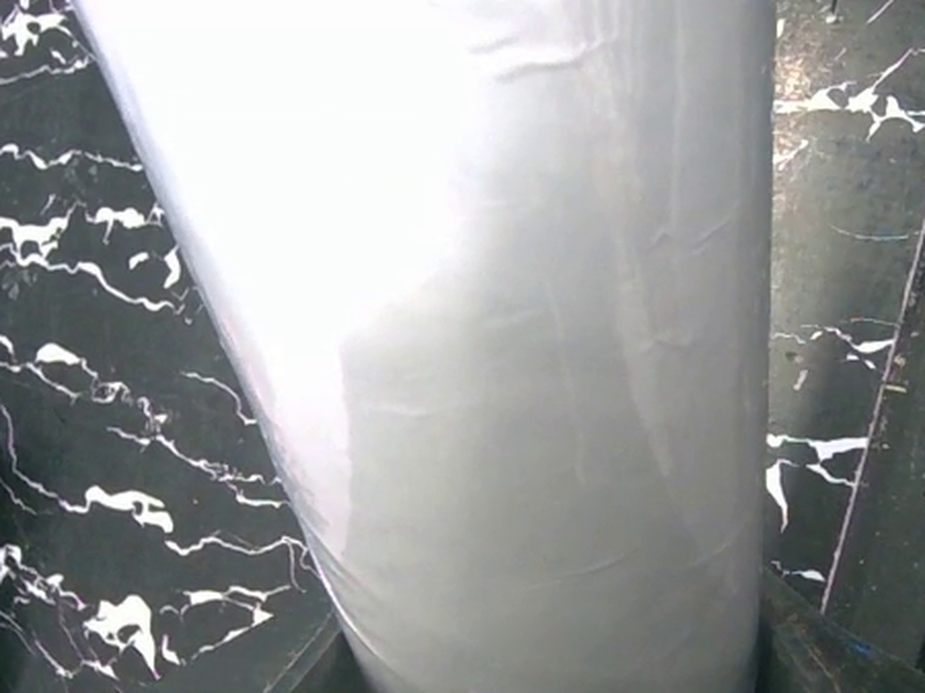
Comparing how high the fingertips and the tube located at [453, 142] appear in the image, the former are lower.
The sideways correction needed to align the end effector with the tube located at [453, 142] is 0.6 centimetres to the left.
